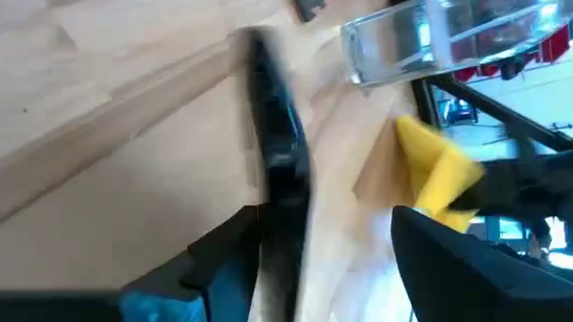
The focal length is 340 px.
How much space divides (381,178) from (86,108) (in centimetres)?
33.4

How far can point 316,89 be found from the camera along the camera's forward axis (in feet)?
1.00

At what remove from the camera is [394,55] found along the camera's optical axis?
34.4 centimetres

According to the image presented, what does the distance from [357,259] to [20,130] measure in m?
0.29

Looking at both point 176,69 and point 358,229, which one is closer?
point 176,69

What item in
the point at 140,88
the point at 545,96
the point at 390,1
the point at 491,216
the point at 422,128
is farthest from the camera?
the point at 545,96

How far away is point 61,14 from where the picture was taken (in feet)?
0.47

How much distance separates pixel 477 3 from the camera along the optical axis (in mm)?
292

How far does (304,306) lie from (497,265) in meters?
0.21

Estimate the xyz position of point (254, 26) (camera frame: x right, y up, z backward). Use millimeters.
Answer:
(-23, 96, -244)

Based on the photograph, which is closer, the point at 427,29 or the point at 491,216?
the point at 427,29

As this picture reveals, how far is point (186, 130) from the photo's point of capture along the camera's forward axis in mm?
185

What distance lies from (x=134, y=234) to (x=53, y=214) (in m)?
0.03

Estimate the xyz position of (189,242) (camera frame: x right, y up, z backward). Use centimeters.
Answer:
(-5.0, -4.2, -17.8)

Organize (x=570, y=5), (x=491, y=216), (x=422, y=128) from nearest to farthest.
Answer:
1. (x=570, y=5)
2. (x=491, y=216)
3. (x=422, y=128)

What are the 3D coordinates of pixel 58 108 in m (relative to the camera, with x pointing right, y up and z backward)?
(-0.090, 0.021, -0.136)

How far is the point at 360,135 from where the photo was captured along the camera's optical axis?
0.37 m

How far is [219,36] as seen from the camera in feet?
0.70

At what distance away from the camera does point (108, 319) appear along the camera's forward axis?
0.116 feet

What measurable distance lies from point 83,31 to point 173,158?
0.07 metres

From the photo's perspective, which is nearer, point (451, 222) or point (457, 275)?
point (457, 275)

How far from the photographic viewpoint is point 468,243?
0.08 metres

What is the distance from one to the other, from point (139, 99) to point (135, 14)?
0.142ft
